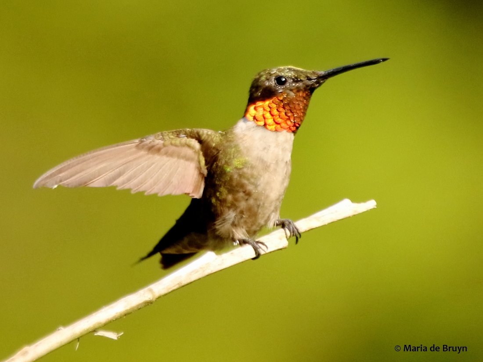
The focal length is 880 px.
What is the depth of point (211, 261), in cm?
16.8
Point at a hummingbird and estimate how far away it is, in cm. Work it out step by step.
Pixel: (212, 167)
Endpoints: (33, 186), (386, 58)
Size in pixels = √((386 - 33)² + (186 - 58)²) = 375 px
Real size ≈ 8.2 cm
Distance from the camera = focal length · real size / size in pixels = 880 · 8.2 / 375 = 19.2 cm
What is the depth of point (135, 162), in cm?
18.6
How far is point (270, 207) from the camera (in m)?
0.194
